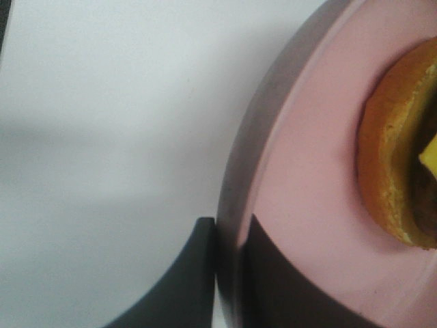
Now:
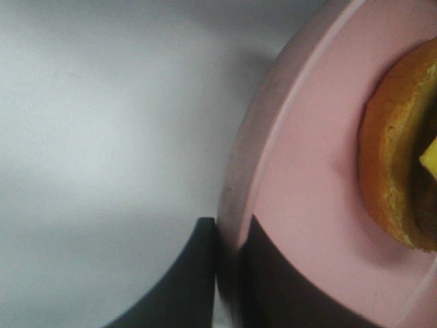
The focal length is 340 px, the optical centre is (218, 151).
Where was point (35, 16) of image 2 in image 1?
out of view
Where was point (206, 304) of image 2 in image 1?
on the gripper
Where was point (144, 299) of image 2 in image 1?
on the gripper
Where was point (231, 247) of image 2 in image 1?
on the gripper
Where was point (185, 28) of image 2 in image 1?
out of view
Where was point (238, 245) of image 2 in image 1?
on the gripper
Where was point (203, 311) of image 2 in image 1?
on the gripper
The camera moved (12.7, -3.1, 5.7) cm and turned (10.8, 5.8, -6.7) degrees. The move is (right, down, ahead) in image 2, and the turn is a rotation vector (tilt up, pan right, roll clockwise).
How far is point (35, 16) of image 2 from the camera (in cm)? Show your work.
Match in image 1: out of view, so can't triangulate
Estimated depth ≈ 16.4 cm
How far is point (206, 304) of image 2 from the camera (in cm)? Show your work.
Match in image 1: it moves with the camera, so can't triangulate
Estimated depth ≈ 6.7 cm
